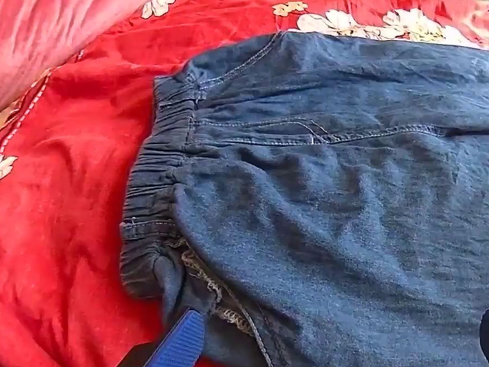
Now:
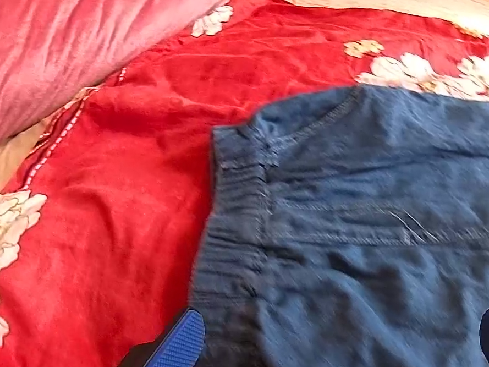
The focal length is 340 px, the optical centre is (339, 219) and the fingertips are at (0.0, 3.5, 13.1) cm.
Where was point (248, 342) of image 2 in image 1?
[168, 216]
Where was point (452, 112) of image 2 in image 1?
[367, 50]
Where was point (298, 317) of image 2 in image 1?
[210, 195]
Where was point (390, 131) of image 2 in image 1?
[302, 64]
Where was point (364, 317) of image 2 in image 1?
[264, 190]
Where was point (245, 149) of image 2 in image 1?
[179, 90]
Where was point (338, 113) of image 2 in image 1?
[259, 56]
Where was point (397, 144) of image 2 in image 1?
[306, 71]
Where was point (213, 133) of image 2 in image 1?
[154, 82]
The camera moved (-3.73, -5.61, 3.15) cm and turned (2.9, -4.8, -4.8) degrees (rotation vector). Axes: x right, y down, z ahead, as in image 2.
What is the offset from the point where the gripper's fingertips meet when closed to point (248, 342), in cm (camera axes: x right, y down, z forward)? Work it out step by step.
Match in image 1: (168, 216)
Lens distortion: too large to triangulate
Depth by eye: about 14.3 cm
Right of the camera: about -4.1 cm
Down from the camera: about 5.6 cm
From the fingertips = (right, down, depth) - fingertips = (-4.1, 5.6, 14.3) - (0.0, 3.5, 13.1) = (-4.1, 2.1, 1.2) cm
Would closing now pinch that exact spot? no
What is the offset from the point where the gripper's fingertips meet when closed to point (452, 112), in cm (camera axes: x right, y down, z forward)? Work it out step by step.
Match in image 1: (367, 50)
Lens distortion: too large to triangulate
Depth by eye: about 29.8 cm
Right of the camera: about 10.7 cm
Down from the camera: about -10.1 cm
From the fingertips = (right, down, depth) - fingertips = (10.7, -10.1, 29.8) - (0.0, 3.5, 13.1) = (10.7, -13.6, 16.7) cm
Would closing now pinch that exact spot? no
